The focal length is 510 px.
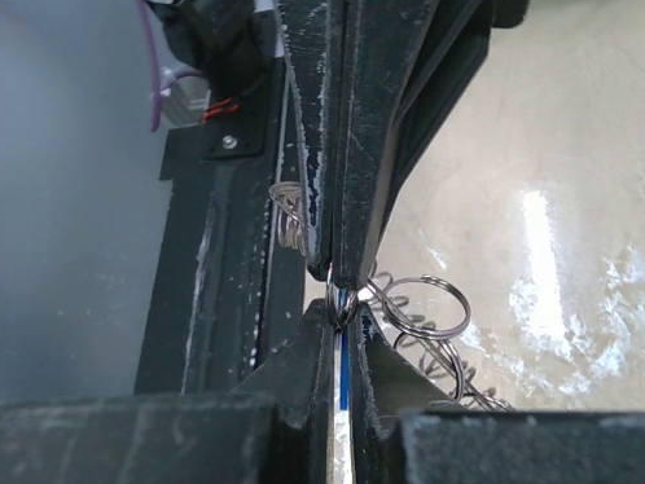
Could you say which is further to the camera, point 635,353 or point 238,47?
point 238,47

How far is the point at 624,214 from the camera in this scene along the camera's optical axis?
398mm

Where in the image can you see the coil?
[468,379]

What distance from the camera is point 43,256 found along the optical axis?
0.549 m

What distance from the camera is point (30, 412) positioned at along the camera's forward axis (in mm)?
34

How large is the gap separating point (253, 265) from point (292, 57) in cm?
38.6

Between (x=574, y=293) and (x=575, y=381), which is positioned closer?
(x=575, y=381)

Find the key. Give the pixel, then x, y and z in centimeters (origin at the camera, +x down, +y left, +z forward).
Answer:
(345, 306), at (1.5, -0.5, 12.2)

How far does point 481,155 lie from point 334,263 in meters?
0.382

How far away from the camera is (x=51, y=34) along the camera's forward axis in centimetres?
71.7

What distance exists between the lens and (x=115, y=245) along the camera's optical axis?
527mm

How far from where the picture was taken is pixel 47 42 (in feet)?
2.333

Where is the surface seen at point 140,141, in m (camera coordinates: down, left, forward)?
(-0.112, 0.203, 0.578)

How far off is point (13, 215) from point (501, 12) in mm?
604

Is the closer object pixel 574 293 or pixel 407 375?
pixel 407 375

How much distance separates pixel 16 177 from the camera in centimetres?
61.3

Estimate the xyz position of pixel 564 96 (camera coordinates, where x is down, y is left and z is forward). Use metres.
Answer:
(-0.134, -0.222, 0.457)

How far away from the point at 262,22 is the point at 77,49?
272 mm

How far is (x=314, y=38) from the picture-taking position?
95 millimetres
